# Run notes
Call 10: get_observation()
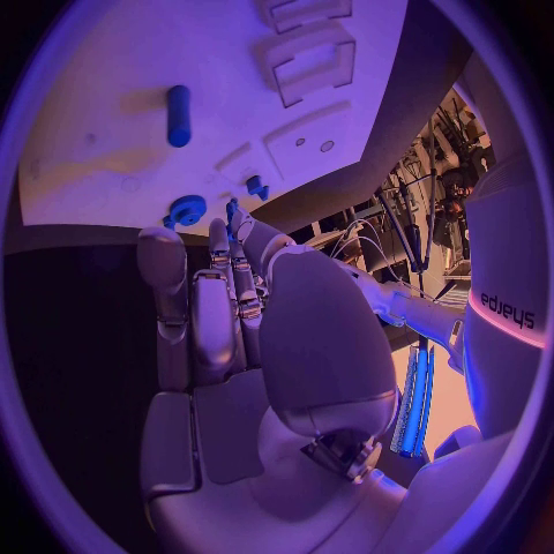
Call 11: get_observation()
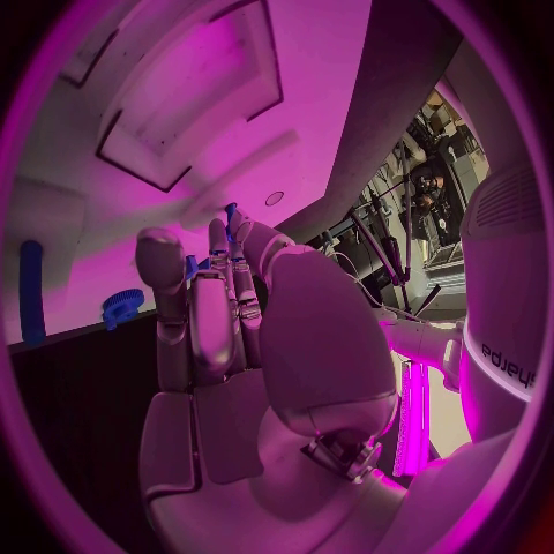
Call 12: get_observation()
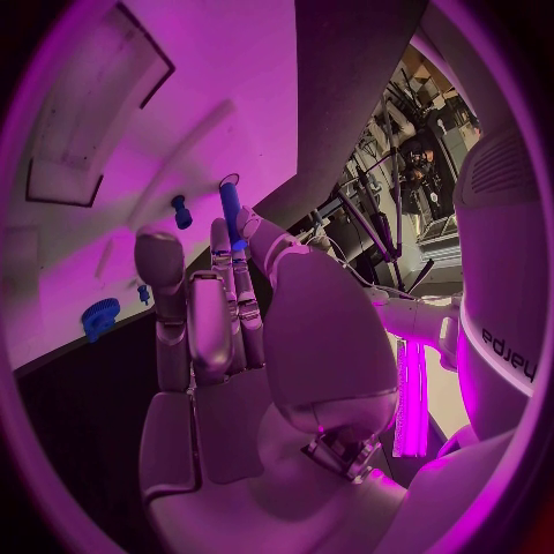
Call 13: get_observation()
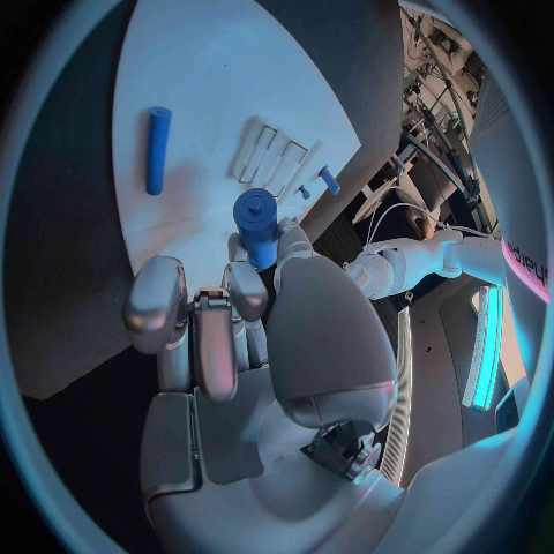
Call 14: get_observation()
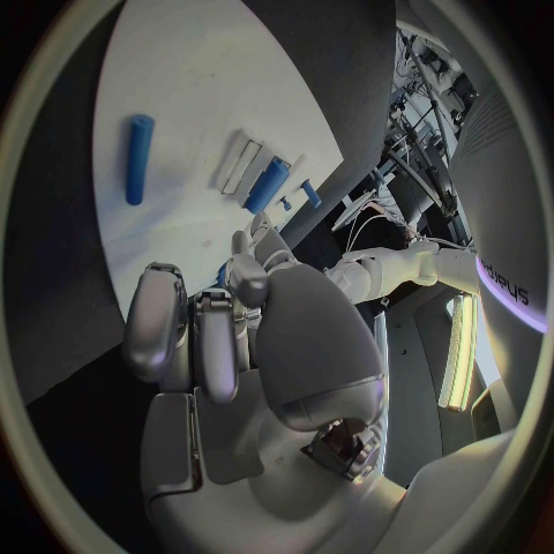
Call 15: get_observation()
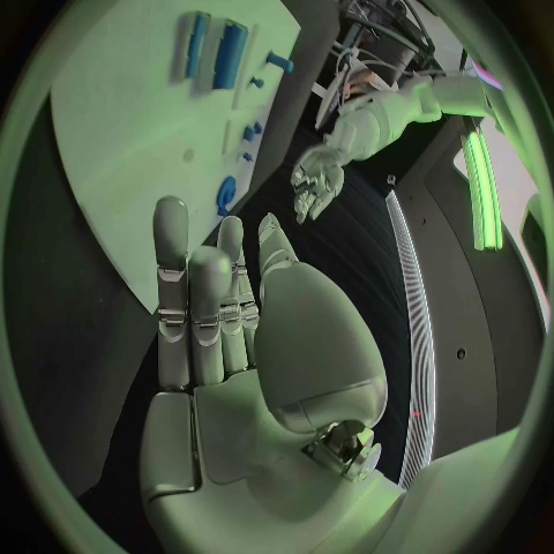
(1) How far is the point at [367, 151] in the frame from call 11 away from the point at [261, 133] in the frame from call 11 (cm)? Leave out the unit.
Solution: 18.2
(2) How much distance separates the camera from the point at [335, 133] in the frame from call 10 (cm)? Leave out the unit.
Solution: 17.1
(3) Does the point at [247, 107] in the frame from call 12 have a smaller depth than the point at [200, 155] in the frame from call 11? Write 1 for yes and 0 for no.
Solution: 0
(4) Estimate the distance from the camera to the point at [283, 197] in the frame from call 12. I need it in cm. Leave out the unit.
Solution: 28.6
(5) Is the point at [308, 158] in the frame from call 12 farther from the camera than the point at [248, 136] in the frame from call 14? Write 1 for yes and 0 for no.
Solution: 1
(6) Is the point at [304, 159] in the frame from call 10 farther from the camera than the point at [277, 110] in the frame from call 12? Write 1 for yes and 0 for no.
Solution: 1
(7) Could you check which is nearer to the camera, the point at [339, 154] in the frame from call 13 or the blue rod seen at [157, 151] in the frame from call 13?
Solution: blue rod seen at [157, 151] in the frame from call 13
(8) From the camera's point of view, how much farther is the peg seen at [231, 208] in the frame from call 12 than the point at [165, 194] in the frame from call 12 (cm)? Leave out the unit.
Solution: 3.1
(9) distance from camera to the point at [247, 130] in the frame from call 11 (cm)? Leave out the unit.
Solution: 7.7
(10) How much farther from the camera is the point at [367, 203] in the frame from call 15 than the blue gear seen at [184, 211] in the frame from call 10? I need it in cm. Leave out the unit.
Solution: 179.5
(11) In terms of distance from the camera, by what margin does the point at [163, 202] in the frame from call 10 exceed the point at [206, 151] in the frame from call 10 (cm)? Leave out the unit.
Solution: 3.8
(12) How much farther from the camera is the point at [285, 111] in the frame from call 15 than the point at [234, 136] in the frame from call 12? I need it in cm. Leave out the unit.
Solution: 28.2
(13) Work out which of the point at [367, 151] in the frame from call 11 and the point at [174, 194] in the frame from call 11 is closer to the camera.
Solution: point at [174, 194] in the frame from call 11
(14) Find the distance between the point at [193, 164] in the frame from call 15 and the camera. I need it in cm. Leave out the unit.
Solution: 18.1
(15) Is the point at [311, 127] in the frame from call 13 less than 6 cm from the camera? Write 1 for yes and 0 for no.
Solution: 0
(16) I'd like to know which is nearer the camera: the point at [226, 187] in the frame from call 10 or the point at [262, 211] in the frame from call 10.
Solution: point at [226, 187] in the frame from call 10
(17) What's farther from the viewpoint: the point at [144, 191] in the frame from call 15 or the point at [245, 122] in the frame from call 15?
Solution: point at [245, 122] in the frame from call 15
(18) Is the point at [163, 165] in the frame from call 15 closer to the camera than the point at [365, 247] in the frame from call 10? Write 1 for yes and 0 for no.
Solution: 1
